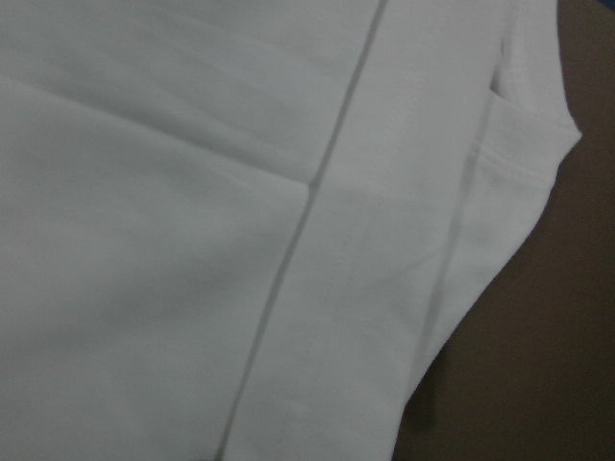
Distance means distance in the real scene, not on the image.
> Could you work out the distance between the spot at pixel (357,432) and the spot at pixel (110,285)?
approximately 9.5 centimeters
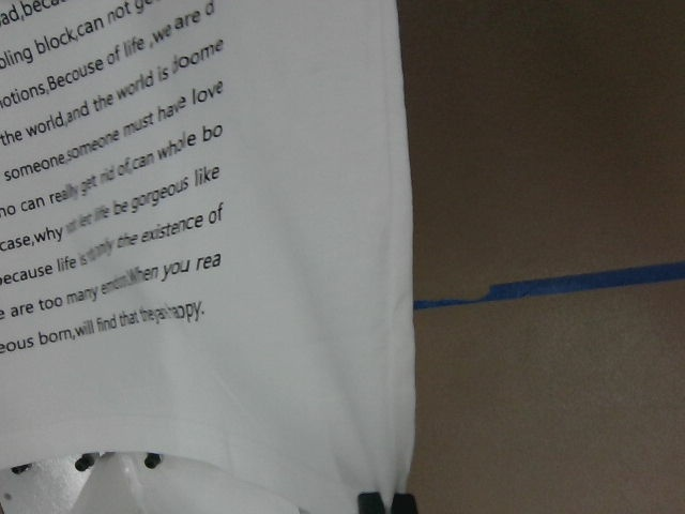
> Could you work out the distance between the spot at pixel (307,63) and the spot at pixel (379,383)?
approximately 13.2 centimeters
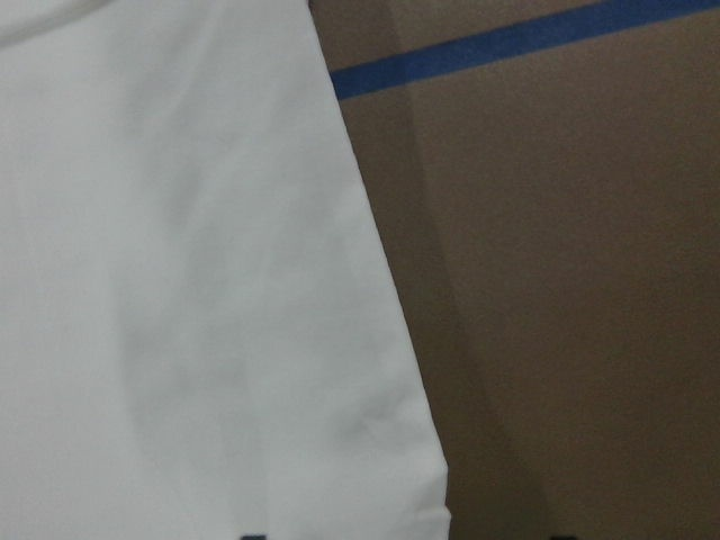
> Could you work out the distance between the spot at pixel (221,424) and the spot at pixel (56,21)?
approximately 15.9 centimeters
